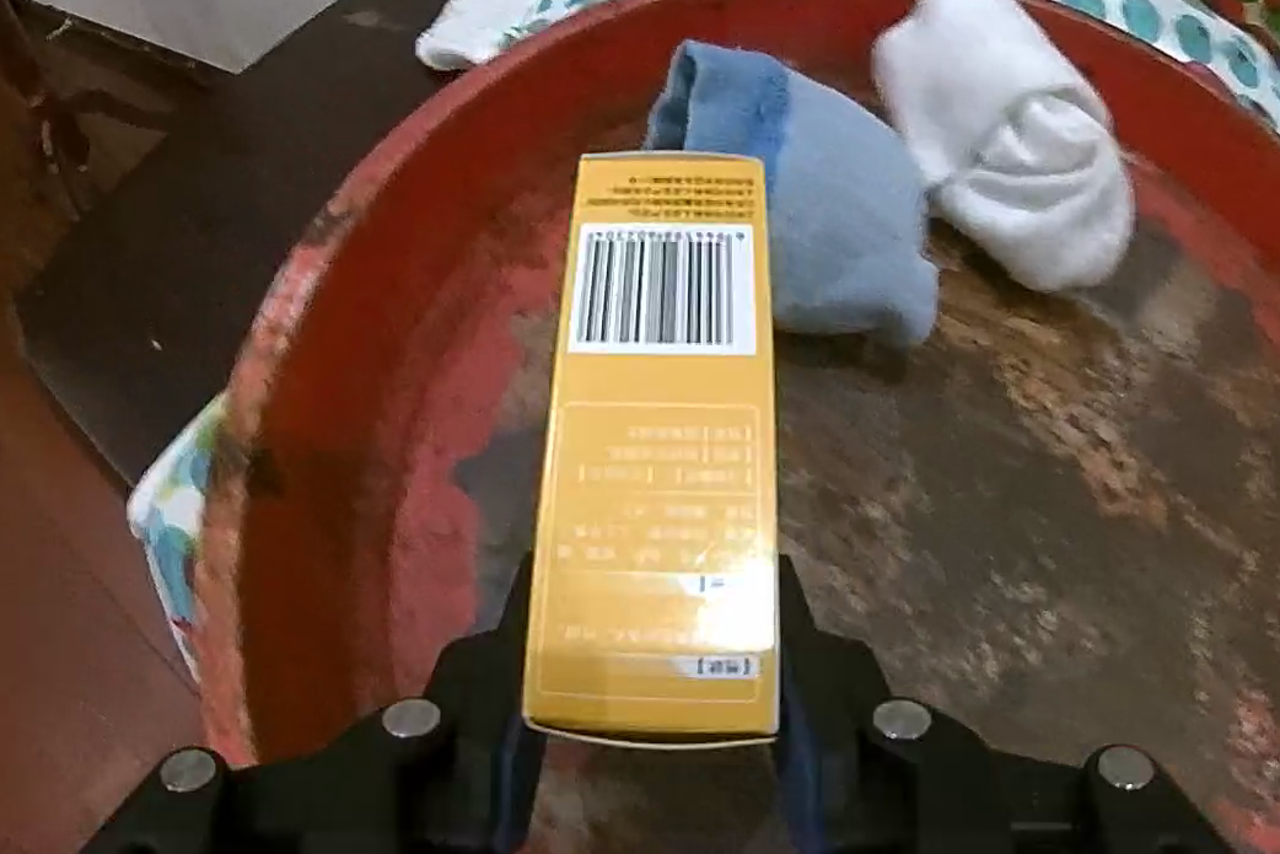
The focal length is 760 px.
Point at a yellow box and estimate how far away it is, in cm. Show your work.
Location: (656, 503)
Edge pixels: (547, 448), (774, 448)
Size in pixels = 774 − 547 = 227 px
Real size ≈ 2.8 cm
Distance from the camera = focal length × real size / size in pixels = 760 × 2.8 / 227 = 9.4 cm
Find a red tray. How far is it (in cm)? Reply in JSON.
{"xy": [1189, 509], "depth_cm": 15.2}
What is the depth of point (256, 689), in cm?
10.0
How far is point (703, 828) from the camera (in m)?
0.12
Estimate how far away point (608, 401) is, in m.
0.10
